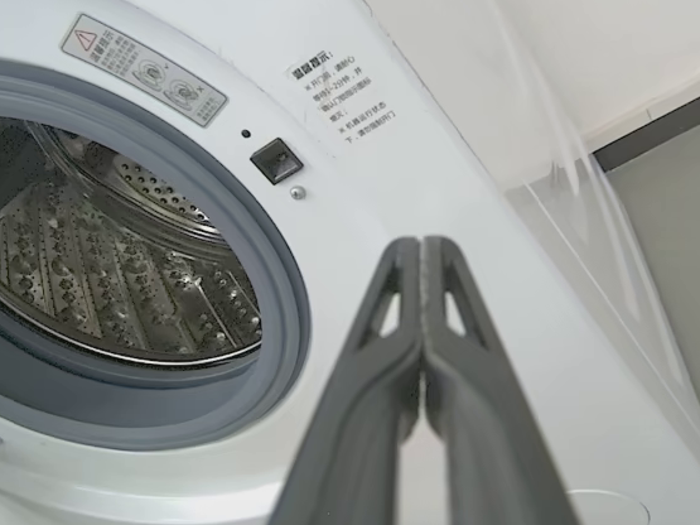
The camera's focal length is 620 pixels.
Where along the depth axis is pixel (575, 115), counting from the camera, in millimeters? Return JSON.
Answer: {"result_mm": 918}
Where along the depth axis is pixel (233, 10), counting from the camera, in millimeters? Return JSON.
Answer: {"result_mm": 283}
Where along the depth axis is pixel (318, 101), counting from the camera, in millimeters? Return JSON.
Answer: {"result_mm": 305}
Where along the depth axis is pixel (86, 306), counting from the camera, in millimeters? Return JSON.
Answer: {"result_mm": 788}
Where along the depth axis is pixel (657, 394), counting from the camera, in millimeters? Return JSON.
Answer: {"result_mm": 436}
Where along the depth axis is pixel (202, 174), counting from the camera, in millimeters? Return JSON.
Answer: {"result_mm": 367}
